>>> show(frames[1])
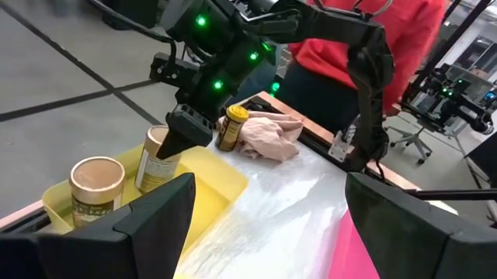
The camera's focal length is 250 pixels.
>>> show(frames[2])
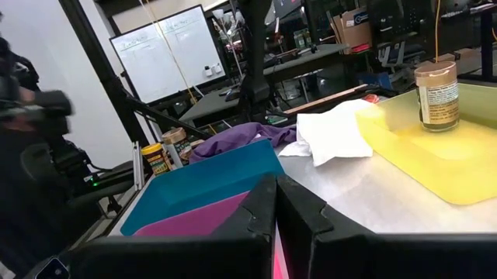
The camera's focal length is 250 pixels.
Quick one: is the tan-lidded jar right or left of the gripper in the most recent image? Right.
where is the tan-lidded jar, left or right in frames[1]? Left.
